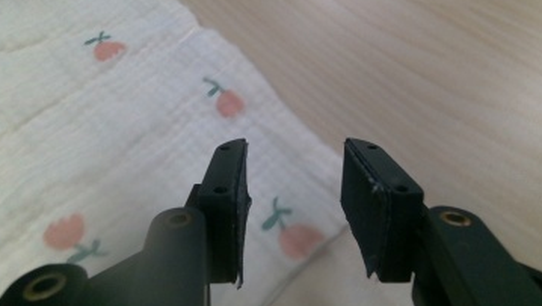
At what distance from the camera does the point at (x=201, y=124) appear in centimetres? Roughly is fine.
16 cm

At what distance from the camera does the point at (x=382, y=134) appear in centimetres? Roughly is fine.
16 cm

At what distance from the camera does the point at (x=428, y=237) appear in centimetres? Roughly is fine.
7 cm

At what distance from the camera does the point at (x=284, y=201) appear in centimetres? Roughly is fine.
15 cm

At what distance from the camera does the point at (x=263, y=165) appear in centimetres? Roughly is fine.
15 cm

